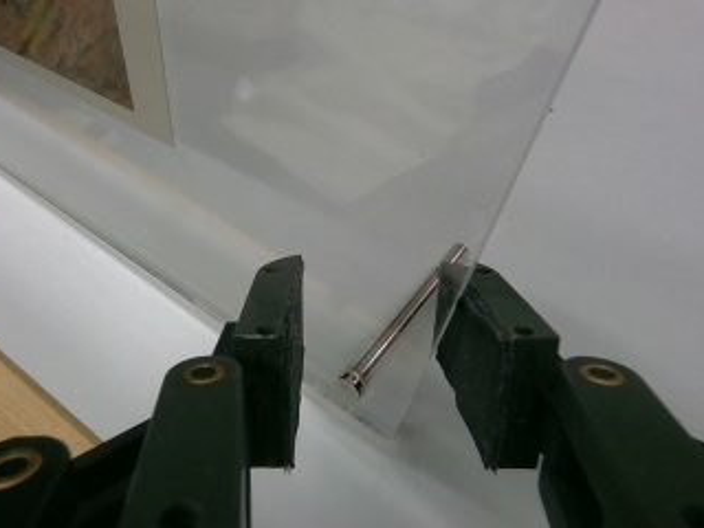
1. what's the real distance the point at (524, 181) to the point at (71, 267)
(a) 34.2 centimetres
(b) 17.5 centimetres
(b) 17.5 centimetres
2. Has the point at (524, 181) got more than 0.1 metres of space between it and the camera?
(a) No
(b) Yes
(b) Yes
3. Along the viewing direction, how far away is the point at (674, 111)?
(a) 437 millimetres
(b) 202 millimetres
(b) 202 millimetres
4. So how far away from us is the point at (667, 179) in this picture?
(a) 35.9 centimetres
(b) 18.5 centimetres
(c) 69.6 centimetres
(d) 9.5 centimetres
(b) 18.5 centimetres
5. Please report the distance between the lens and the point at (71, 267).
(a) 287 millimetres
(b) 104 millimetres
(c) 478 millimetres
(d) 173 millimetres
(d) 173 millimetres
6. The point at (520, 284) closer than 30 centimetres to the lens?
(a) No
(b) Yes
(b) Yes
